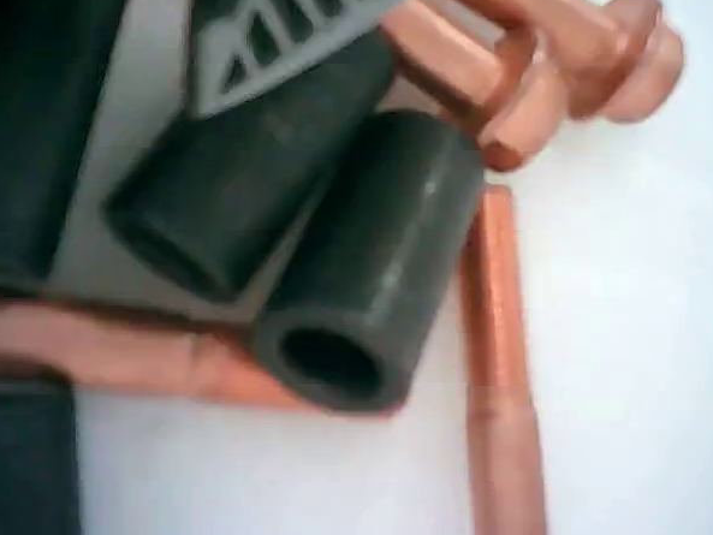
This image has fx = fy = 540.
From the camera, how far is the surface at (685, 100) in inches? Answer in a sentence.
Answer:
From where the picture was taken, the surface at (685, 100) is about 5.2 in away.
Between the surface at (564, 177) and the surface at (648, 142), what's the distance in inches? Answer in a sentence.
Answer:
The estimated distance from the surface at (648, 142) to the surface at (564, 177) is 0.8 in.
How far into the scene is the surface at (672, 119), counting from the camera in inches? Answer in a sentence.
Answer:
From the viewpoint of this photo, the surface at (672, 119) is 5.3 in away.
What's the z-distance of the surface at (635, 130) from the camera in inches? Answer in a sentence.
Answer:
Seen from the camera, the surface at (635, 130) lies at a depth of 5.3 in.
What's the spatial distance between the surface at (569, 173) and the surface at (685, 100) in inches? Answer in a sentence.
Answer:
The straight-line distance between the surface at (569, 173) and the surface at (685, 100) is 1.3 in.
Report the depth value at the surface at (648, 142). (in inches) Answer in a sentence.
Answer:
Seen from the camera, the surface at (648, 142) lies at a depth of 5.3 in.
